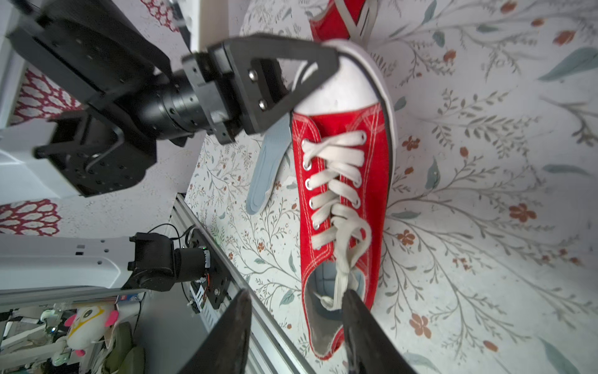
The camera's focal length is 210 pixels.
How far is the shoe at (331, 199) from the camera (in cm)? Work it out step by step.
Actual span ≈ 7.3 cm
Opposite edges: (299, 201), (387, 196)
Span in pixels = √((387 - 299)² + (201 - 196)²) = 88 px
Distance from the camera = focal length × actual span / span in pixels = 210 × 7.3 / 88 = 17.4 cm
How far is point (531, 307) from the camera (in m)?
0.155
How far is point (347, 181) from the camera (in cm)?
16.4
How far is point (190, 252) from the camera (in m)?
0.430
